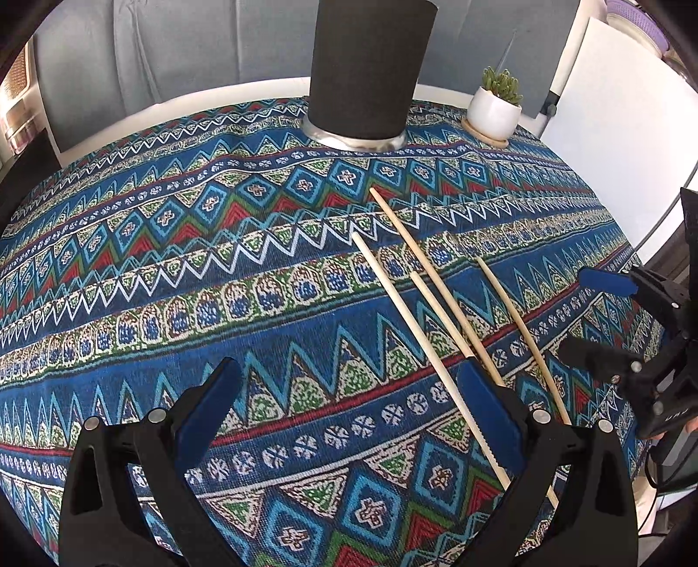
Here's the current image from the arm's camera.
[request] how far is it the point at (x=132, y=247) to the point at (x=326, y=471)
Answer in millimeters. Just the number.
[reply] 186
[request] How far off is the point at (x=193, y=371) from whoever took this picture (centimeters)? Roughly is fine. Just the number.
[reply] 11
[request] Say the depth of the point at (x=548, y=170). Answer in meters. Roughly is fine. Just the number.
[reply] 0.33
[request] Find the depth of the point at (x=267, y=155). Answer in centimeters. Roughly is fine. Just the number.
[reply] 21
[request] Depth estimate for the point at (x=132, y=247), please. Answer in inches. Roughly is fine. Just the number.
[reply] 6
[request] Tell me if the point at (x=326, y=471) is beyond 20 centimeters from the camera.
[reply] no
